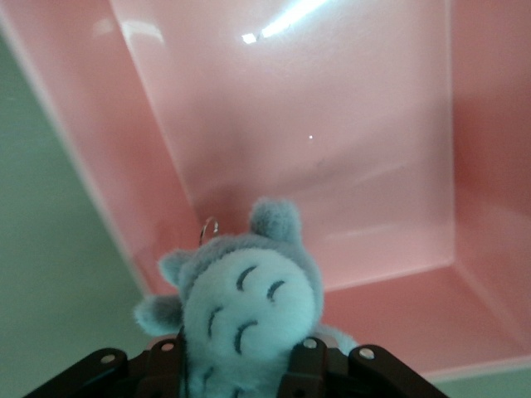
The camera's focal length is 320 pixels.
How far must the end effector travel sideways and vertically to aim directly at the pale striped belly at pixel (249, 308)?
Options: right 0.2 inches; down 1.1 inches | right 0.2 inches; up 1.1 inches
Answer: right 0.2 inches; up 1.1 inches
